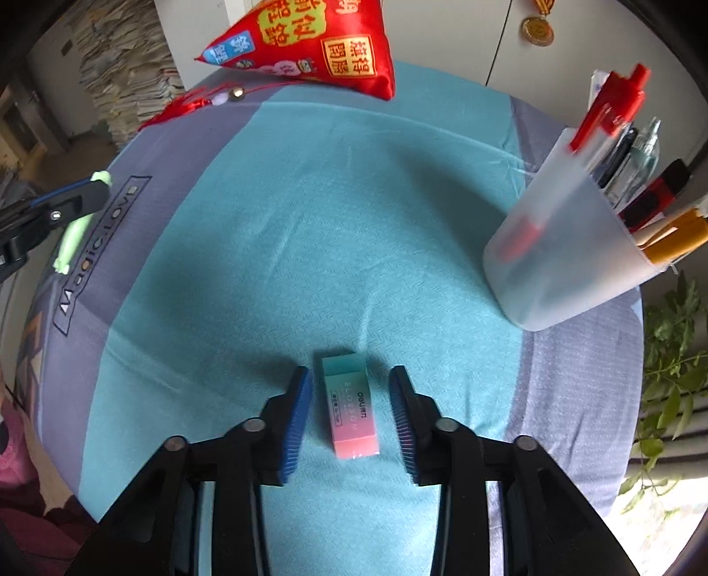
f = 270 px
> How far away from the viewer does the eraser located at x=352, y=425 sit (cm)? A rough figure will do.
The eraser located at x=352, y=425 sits about 11 cm away.
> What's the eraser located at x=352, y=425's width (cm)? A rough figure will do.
It's about 2 cm across.
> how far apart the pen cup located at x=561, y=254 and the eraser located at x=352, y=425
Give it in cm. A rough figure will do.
Looks like 12 cm.
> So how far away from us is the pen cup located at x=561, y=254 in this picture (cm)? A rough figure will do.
Around 9 cm.
